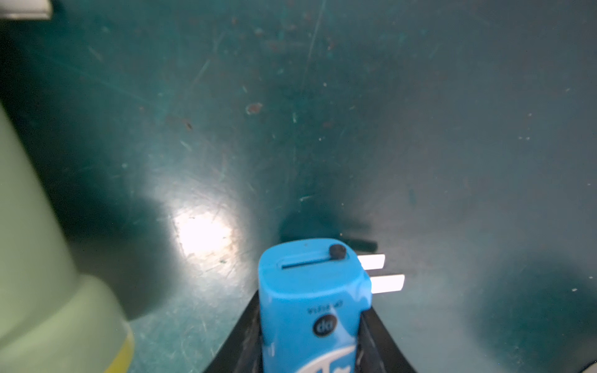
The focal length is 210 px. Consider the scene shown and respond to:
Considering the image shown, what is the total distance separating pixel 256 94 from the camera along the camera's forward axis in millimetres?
72

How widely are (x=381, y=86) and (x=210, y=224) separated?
0.269 ft

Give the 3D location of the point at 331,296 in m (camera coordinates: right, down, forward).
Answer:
(0.009, 0.033, 0.066)

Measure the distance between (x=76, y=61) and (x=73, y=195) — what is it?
0.044 meters

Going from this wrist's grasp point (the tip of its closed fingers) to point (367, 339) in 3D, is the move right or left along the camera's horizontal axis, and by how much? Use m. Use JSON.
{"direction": "right", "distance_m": 0.021}

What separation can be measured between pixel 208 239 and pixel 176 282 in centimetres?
2.6

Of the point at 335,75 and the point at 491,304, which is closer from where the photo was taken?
the point at 335,75

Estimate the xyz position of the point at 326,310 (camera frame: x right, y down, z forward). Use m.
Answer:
(0.007, 0.038, 0.066)

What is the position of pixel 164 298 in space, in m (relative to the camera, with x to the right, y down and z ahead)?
(-0.063, 0.049, 0.095)

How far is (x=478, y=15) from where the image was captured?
2.77 inches

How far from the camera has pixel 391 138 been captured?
0.080 m

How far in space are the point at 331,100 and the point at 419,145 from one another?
1.52 inches

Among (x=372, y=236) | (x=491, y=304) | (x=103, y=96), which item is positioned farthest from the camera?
(x=491, y=304)

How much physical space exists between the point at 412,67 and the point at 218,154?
0.075 meters

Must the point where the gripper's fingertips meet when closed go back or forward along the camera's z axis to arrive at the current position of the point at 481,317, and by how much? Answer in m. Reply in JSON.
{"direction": "forward", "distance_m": 0.020}

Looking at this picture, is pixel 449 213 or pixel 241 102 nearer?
pixel 241 102

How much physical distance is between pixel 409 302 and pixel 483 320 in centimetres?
4.9

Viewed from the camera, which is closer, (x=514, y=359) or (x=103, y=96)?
(x=103, y=96)

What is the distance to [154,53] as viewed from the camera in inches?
2.60

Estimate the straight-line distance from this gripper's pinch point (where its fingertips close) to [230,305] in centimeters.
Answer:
3.5

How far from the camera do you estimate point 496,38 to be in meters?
0.073

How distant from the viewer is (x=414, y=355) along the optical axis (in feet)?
0.394

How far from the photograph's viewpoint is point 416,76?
7.5 centimetres

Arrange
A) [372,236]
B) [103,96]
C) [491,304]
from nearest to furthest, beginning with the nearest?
[103,96]
[372,236]
[491,304]

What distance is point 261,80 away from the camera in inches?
2.79

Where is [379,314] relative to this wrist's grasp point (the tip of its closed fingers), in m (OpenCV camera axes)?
(0.039, 0.012, 0.013)

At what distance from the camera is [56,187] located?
7.6cm
